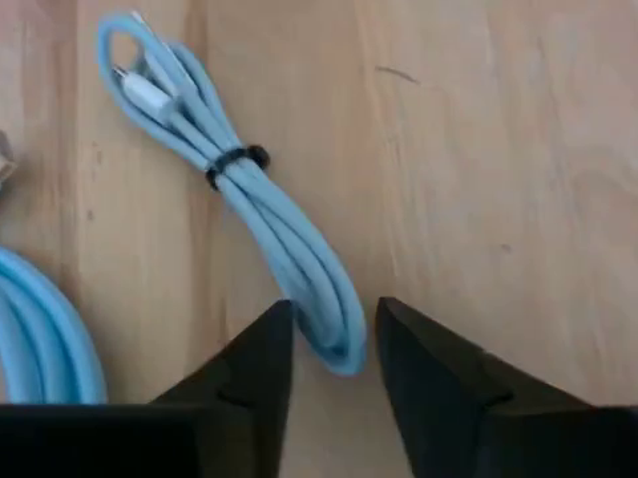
(1) Is the distance from the camera to the point at 629,170 greater than the distance to the point at 93,145?
Solution: no
(2) Is the distance from the camera to the point at 594,203 greater than the distance to the point at 8,67?
Solution: no
(3) Is the distance from the camera to the point at 166,254 greater than the distance to the point at 513,446?
Solution: yes
(4) distance from camera to the point at 356,256?
Solution: 10.7cm
(5) How far would I have to move to get from the point at 93,145 to the point at 356,256 in a straight line?
Solution: 8.5cm
(6) For the log: distance between the point at 8,67 and the point at 513,446?
Solution: 17.5cm
